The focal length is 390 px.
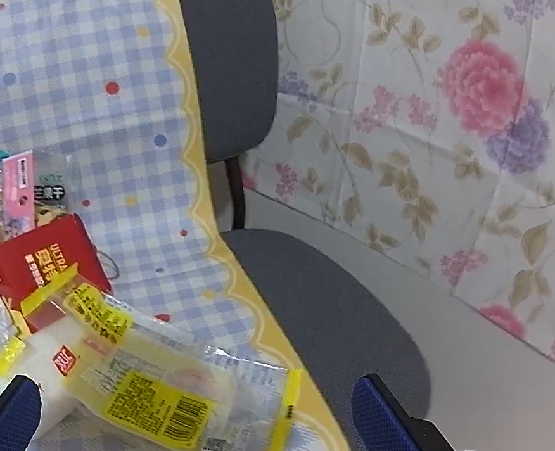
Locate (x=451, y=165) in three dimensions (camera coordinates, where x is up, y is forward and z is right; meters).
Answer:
(0.080, 0.457, 0.222)

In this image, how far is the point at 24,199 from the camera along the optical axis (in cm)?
29.3

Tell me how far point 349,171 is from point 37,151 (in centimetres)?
41.3

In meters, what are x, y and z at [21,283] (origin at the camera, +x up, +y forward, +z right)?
(-0.043, 0.261, -0.202)

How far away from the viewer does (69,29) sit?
352 millimetres

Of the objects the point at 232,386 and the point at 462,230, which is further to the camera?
the point at 462,230

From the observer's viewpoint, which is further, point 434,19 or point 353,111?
point 353,111

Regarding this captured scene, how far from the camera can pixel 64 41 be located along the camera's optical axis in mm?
352

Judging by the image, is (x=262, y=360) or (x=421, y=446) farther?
(x=262, y=360)

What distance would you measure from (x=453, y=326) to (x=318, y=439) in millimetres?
357

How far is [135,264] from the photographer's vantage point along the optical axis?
0.414 m

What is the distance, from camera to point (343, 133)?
0.545 metres

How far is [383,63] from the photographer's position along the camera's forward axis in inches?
18.35

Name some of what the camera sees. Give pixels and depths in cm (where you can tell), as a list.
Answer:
- red box (51, 264): 28.4 cm
- clear yellow-labelled wrapper (165, 391)

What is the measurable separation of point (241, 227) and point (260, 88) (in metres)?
0.193

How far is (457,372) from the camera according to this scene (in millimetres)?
532

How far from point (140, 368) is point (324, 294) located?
197mm

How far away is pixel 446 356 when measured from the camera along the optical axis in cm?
54.2
